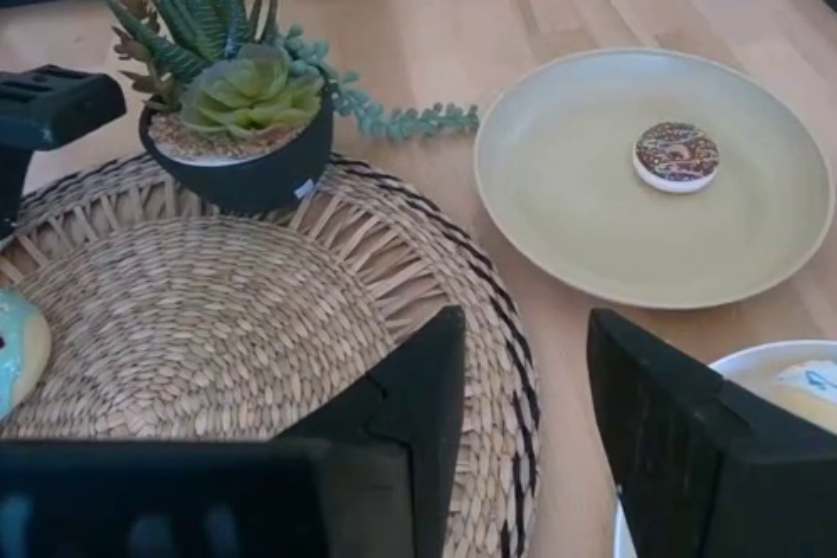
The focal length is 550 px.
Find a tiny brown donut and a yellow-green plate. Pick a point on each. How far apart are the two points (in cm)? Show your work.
Tiny brown donut: pixel (676, 153), depth: about 31.9 cm
Yellow-green plate: pixel (579, 205), depth: about 31.7 cm
Offset in the image plane: about 6.5 cm
Depth offset = 31.9 - 31.7 = 0.2 cm
Straight-line distance = sqrt(offset in the image plane^2 + depth offset^2) = sqrt(6.5^2 + 0.2^2) = 6.5 cm
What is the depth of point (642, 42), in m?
0.410
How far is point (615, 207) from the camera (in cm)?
31.5
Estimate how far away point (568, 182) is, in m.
0.327
